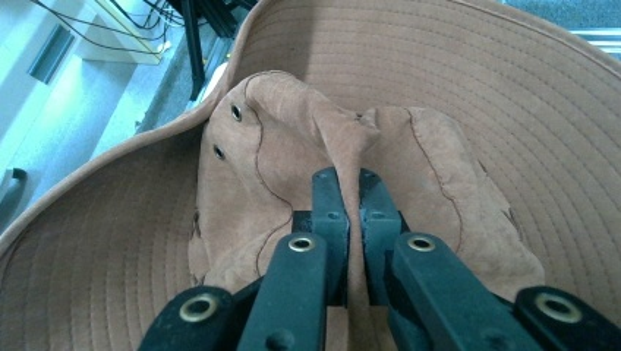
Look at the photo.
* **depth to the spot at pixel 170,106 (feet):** 5
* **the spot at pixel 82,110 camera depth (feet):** 5
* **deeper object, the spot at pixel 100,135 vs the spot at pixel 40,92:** spot at pixel 100,135
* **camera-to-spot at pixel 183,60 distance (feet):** 5
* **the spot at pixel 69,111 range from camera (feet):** 5
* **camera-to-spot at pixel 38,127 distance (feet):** 5
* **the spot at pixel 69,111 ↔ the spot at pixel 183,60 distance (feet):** 2
